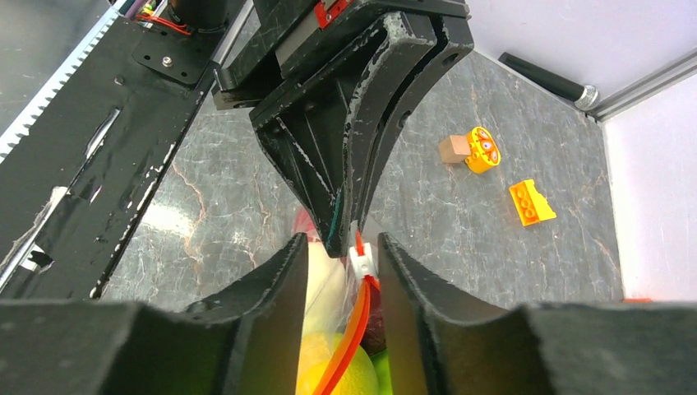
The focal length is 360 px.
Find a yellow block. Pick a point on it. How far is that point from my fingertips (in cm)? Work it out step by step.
Where the fingertips would meet: pixel (342, 238), depth ≈ 15.0 cm
Yellow block: pixel (531, 203), depth ≈ 52.6 cm
Ahead = object depth − fingertip depth = 52.6 − 15.0 = 37.6 cm
Right of the fingertips ≈ 27.6 cm
Down from the fingertips ≈ -0.9 cm
Straight-line distance = √(ahead² + right² + down²) = √(37.6² + 27.6² + (-0.9)²) = 46.7 cm
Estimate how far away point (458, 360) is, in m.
0.049
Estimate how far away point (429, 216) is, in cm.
47.6
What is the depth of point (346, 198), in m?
0.167
